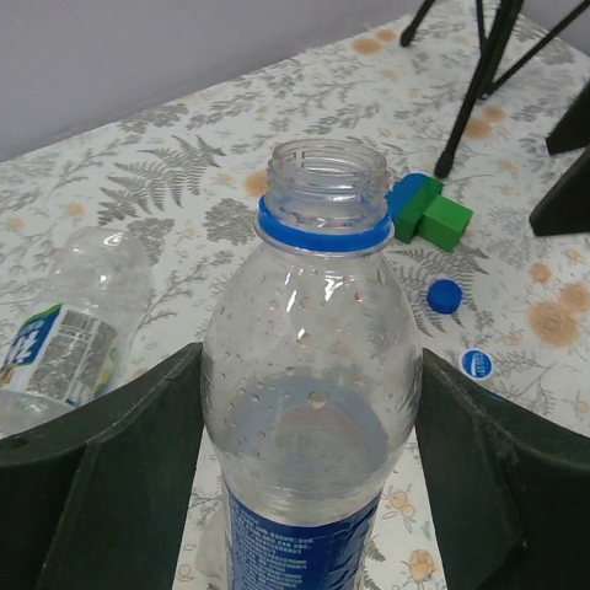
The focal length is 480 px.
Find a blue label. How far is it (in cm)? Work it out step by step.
Position in the image: (273, 556)
Opposite edges: (229, 540), (364, 546)
Size in pixels = sqrt((364 - 229)**2 + (546 - 540)**2) = 135 px
Real size ~ 4.2 cm
Depth = focal length * real size / size in pixels = 480 * 4.2 / 135 = 14.9 cm
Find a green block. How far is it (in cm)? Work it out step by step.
Position in the image: (445, 218)
Opposite edges: (434, 242), (454, 201)
Size in pixels = sqrt((454 - 434)**2 + (242 - 201)**2) = 46 px
Real size ~ 4.3 cm
Depth = focal length * real size / size in pixels = 480 * 4.3 / 46 = 44.9 cm
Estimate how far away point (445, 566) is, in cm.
10.9
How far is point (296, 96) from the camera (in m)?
0.591
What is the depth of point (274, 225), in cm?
10.7
